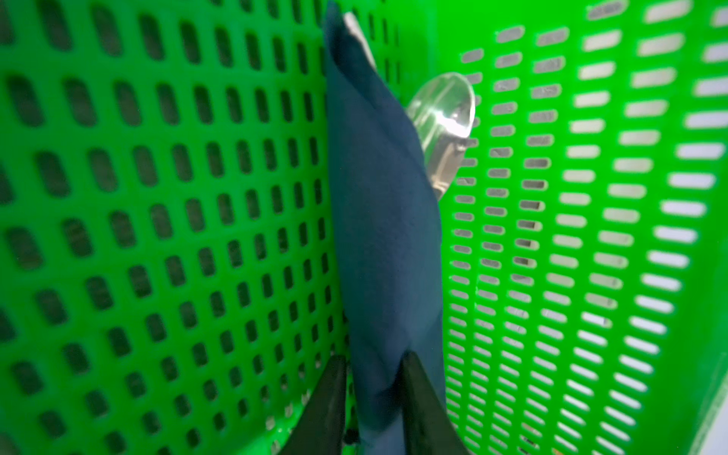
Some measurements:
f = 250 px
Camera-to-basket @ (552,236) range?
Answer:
approximately 114 mm
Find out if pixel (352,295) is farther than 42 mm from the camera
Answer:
yes
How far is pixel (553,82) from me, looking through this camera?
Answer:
approximately 99 mm
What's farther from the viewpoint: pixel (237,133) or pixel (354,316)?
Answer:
pixel (354,316)
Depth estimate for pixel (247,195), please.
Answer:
approximately 72 mm
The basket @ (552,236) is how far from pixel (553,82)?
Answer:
approximately 59 mm
